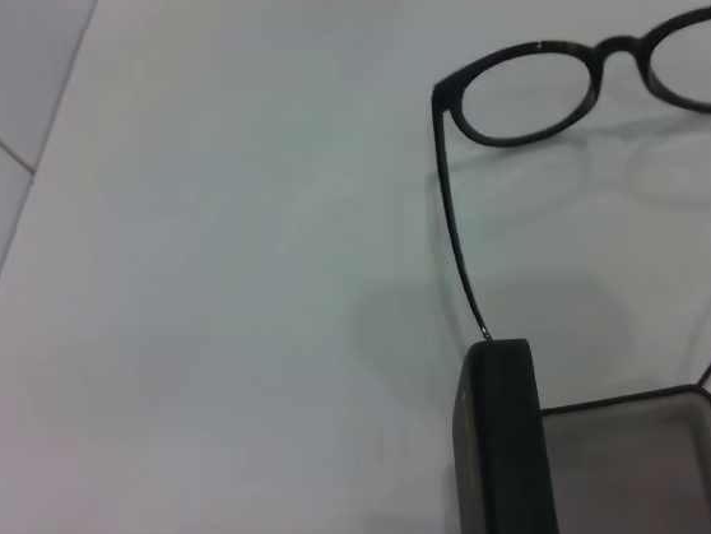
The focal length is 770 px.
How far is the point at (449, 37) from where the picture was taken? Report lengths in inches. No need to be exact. Around 16in.
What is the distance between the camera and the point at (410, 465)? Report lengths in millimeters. Its depth is about 294mm.
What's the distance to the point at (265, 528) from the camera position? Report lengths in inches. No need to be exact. Depth: 12in.
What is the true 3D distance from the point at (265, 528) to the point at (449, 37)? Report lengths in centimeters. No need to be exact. Somewhere around 26cm.
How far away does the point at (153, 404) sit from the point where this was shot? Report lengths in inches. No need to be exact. Somewhere near 14in.
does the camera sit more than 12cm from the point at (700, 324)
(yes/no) Yes
